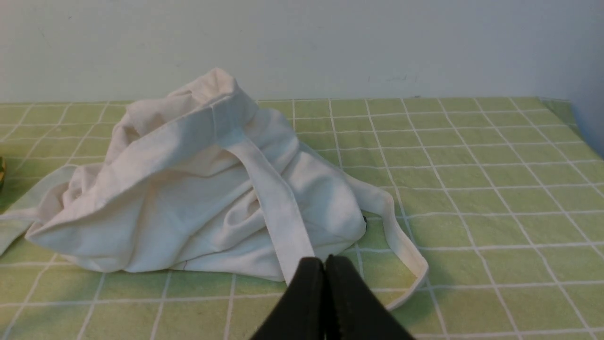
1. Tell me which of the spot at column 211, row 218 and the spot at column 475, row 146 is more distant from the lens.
spot at column 475, row 146
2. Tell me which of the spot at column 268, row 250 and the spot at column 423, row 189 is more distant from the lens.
spot at column 423, row 189
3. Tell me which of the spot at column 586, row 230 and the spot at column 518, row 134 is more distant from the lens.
spot at column 518, row 134
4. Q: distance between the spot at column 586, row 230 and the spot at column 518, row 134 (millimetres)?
161
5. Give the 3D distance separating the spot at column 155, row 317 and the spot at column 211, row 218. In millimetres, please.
79
